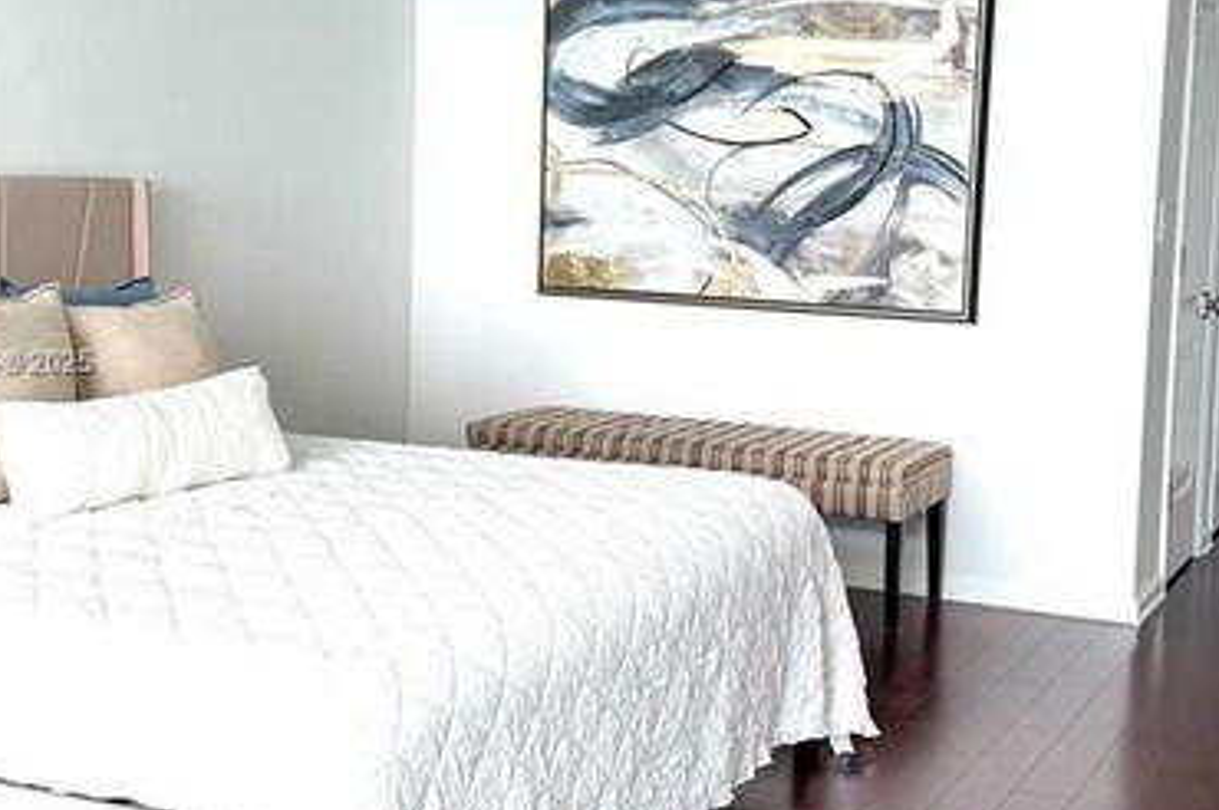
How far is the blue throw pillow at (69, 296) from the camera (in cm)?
462.1
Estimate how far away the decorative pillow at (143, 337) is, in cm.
441.0
